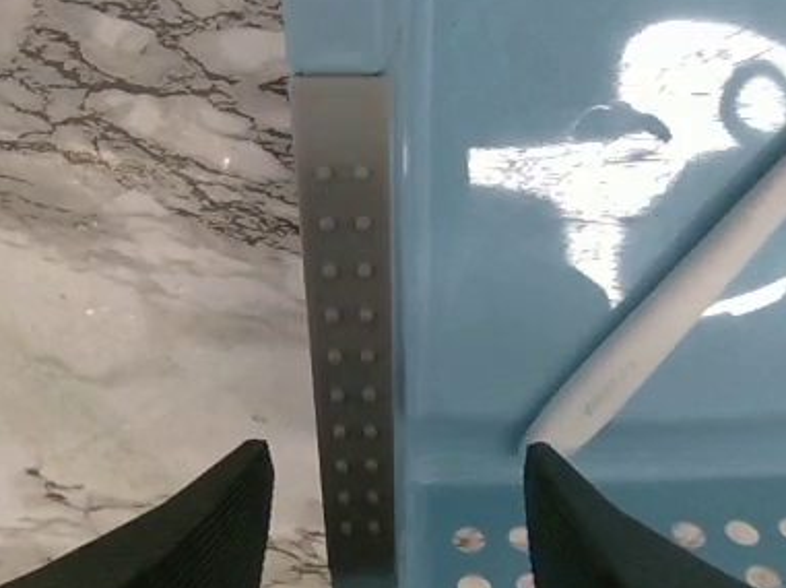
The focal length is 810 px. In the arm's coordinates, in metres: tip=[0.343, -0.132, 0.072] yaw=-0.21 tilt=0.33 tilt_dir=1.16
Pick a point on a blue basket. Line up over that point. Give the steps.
Blue basket: pixel (553, 50)
Going straight down, the gripper lands at: (397, 461)
Offset right in the picture ~ 0.035 m
Offset up in the picture ~ 0.062 m
Picture right, in the arm's axes = (cos(yaw), sin(yaw)) = (cos(-0.21), sin(-0.21)) = (0.978, -0.208)
Picture up, in the arm's axes = (-sin(yaw), cos(yaw)) = (0.208, 0.978)
Move = offset right * picture right + offset up * picture up = 0.035 * (0.978, -0.208) + 0.062 * (0.208, 0.978) = (0.047, 0.053) m
Goal = tip + move = (0.343, -0.132) + (0.047, 0.053) = (0.390, -0.079) m
Length of the move = sqrt(0.047**2 + 0.053**2) = 0.071 m
Already lined up (within 0.02 m)? 0.071 >= 0.02, so no
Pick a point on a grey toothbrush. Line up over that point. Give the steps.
Grey toothbrush: pixel (595, 395)
Going straight down, the gripper lands at: (397, 461)
Offset right in the picture ~ 0.052 m
Offset up in the picture ~ -0.023 m, ignoring height (the point only appears above the landing spot because of the viewpoint)
Picture right, in the arm's axes = (cos(yaw), sin(yaw)) = (cos(-0.21), sin(-0.21)) = (0.978, -0.208)
Picture up, in the arm's axes = (-sin(yaw), cos(yaw)) = (0.208, 0.978)
Move = offset right * picture right + offset up * picture up = 0.052 * (0.978, -0.208) + (-0.023) * (0.208, 0.978) = (0.046, -0.033) m
Goal = tip + move = (0.343, -0.132) + (0.046, -0.033) = (0.389, -0.165) m
Length of the move = sqrt(0.046**2 + (-0.033)**2) = 0.057 m
Already lined up (within 0.02 m)? 0.057 >= 0.02, so no
